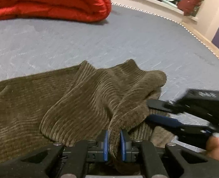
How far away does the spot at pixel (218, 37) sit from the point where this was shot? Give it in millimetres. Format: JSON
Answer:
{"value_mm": 1040}
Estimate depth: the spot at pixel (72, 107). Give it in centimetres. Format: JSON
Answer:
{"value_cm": 25.2}
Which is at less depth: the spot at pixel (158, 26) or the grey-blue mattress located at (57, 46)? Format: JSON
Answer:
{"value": "grey-blue mattress located at (57, 46)"}
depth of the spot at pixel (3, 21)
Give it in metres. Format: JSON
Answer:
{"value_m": 0.522}
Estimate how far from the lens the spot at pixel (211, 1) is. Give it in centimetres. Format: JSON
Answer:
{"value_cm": 107.4}
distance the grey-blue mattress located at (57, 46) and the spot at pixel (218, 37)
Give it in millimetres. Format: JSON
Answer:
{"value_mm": 1288}
